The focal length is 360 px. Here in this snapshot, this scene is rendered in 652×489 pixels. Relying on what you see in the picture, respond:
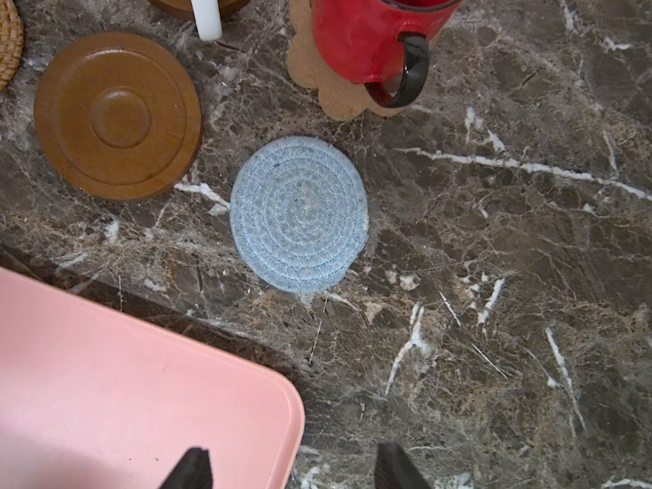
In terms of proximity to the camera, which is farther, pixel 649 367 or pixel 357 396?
pixel 649 367

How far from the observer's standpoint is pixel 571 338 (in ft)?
1.03

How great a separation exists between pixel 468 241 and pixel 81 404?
12.11 inches

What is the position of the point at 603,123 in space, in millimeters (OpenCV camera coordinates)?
(234, -96, 334)

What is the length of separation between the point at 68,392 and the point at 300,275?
17.7 centimetres

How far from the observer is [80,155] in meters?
0.23

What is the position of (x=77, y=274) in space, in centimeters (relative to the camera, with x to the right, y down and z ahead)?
(-17.4, 2.0, 23.5)

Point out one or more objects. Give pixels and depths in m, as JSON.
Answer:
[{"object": "paw-shaped coaster", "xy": [331, 93], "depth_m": 0.277}]

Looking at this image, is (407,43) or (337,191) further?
(337,191)

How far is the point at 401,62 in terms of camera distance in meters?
0.24

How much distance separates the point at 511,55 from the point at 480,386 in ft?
0.84

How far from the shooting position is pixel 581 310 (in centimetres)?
31.7

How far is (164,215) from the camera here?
0.25m

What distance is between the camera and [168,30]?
0.26 m

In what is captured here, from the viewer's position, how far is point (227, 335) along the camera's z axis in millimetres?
254

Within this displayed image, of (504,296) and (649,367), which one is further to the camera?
(649,367)

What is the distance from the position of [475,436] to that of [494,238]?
0.15 m

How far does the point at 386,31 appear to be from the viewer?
213 millimetres
